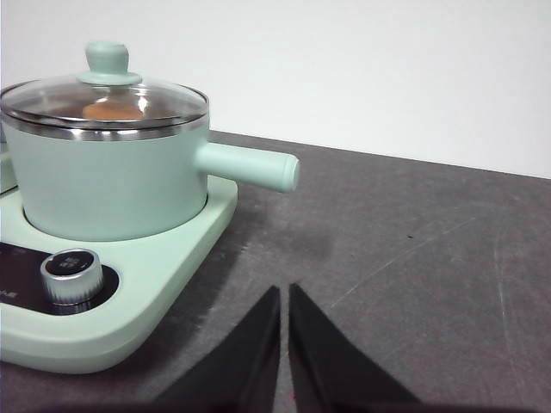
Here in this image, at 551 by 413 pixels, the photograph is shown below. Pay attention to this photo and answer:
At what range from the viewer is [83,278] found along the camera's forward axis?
234 mm

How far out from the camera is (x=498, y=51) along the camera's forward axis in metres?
0.622

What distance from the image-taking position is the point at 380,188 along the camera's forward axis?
584mm

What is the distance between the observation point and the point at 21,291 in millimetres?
240

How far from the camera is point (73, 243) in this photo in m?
0.291

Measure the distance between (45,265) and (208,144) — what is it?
148mm

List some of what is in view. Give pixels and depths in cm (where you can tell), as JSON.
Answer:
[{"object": "glass lid", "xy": [104, 95]}, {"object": "orange-brown potato", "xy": [112, 111], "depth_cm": 27.1}, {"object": "mint-green small steamer", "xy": [108, 184], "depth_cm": 27.7}]

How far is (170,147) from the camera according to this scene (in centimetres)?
29.0

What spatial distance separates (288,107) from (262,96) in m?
0.054

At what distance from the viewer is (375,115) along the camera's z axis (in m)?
0.700

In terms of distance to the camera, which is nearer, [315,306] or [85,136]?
[315,306]

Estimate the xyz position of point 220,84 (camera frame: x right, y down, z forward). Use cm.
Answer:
(-11.6, -22.7, 73.2)

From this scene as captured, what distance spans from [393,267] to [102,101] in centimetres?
30.5

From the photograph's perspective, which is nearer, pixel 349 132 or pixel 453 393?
pixel 453 393

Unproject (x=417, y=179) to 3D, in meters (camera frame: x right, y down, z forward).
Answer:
(0.218, -0.042, 0.627)

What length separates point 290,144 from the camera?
73.5 cm

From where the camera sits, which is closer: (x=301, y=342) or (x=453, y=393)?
(x=301, y=342)

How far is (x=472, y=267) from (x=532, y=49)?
41.6cm
